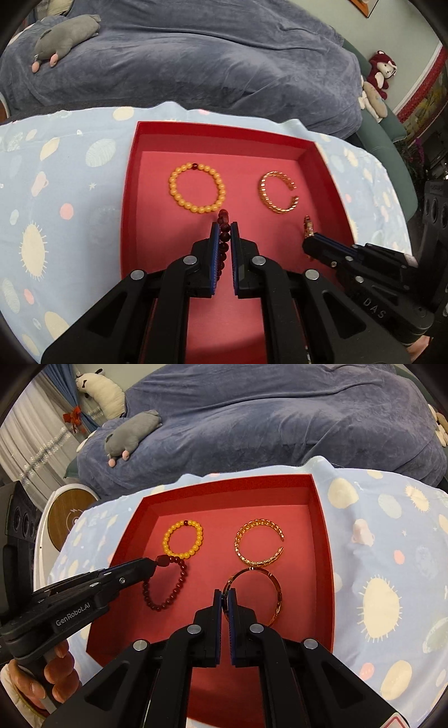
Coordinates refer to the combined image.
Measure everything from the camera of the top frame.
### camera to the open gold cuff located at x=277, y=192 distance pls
21.9 centimeters from the camera.

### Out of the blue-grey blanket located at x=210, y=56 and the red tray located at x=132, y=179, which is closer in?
The closer one is the red tray.

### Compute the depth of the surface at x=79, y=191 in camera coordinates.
Roughly 14.1 centimeters.

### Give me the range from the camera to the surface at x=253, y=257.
Its depth is about 8.0 centimeters.

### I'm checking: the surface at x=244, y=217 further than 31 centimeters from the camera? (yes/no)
No

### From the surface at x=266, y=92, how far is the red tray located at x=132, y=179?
69.4 centimeters or so.

